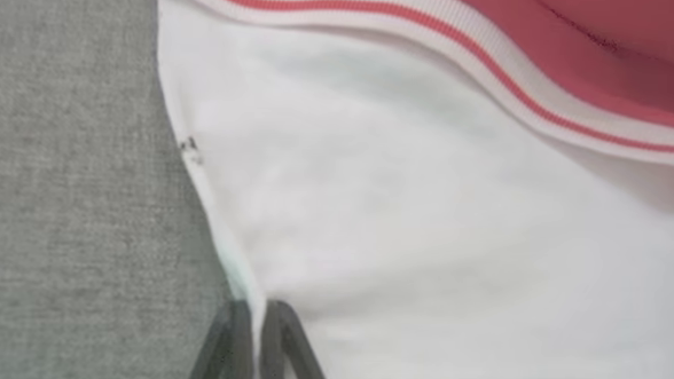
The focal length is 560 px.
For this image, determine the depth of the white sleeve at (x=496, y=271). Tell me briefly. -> The depth is 11.9 cm.
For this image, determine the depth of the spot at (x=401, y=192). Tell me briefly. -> The depth is 12.4 cm.
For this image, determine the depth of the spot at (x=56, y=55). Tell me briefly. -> The depth is 12.4 cm.
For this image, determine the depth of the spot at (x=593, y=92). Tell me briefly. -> The depth is 15.1 cm.
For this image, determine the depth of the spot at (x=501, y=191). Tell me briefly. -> The depth is 13.2 cm.
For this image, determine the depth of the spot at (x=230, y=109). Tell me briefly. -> The depth is 12.5 cm.
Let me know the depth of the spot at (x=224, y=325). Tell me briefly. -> It's 9.0 cm away.
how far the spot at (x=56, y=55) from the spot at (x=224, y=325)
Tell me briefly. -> About 7.7 cm apart.
